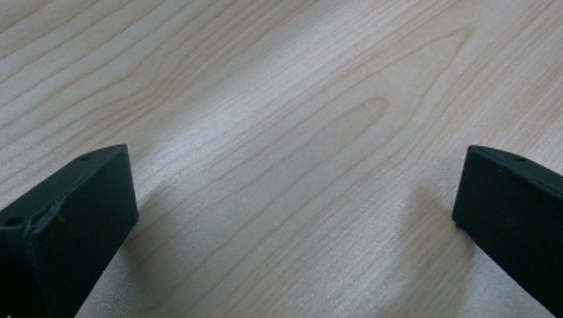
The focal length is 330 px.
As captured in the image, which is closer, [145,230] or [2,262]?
[2,262]

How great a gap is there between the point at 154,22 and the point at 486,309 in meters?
0.155

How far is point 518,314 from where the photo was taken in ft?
0.299

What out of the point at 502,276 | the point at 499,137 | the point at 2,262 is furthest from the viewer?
the point at 499,137

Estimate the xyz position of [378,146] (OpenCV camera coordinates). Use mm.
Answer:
(34, -4, 118)

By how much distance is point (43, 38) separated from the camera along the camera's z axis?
0.127 meters

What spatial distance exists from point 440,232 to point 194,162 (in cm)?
8.5

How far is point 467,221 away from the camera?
0.092 metres

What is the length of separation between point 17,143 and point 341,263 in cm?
11.8

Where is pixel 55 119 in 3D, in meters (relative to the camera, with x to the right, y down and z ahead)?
(-0.082, -0.014, 0.115)

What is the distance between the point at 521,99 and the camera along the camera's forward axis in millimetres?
127

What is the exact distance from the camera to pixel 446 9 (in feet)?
0.465

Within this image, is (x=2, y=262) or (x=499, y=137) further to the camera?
(x=499, y=137)

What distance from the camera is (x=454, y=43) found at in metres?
0.136

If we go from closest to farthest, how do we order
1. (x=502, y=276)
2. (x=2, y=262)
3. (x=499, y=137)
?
1. (x=2, y=262)
2. (x=502, y=276)
3. (x=499, y=137)

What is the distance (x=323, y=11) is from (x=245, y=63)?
4.1cm

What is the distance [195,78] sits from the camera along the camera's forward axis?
0.124 meters

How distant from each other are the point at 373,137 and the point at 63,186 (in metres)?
0.095

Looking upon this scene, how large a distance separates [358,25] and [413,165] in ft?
0.205

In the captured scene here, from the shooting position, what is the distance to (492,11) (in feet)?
0.468

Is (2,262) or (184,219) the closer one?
(2,262)

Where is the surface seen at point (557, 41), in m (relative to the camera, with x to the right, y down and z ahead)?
(0.112, -0.048, 0.138)

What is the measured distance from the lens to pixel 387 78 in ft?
0.421
